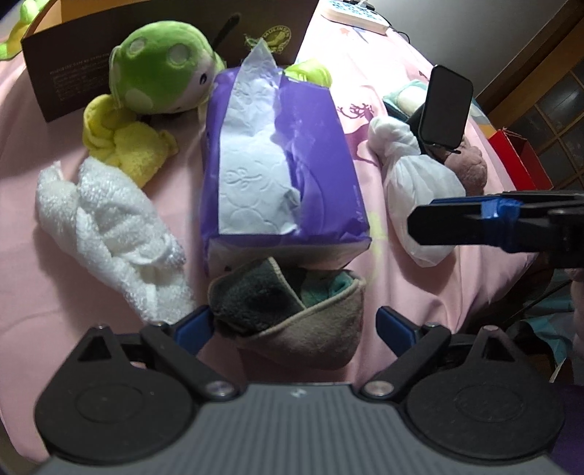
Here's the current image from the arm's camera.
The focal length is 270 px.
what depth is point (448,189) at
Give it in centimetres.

It's 22.1 centimetres away.

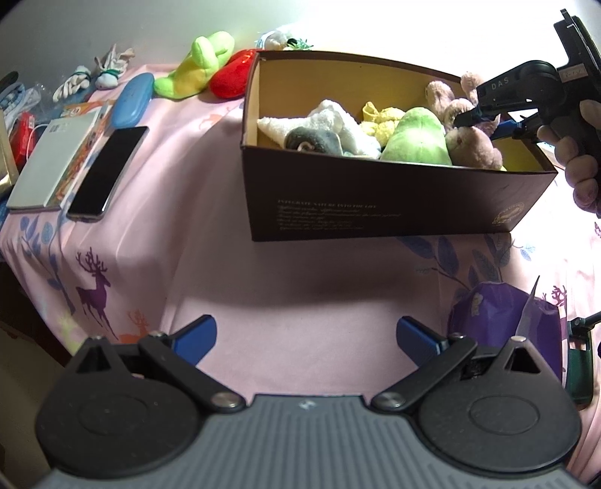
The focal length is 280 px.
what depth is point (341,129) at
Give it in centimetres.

It's 28.5 centimetres away.

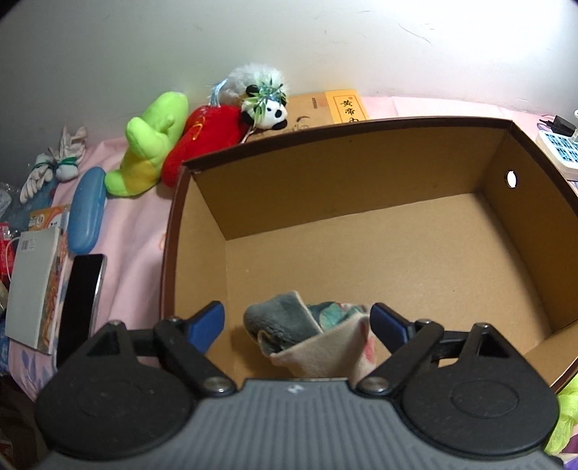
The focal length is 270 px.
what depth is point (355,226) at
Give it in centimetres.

It's 27.9 centimetres away.

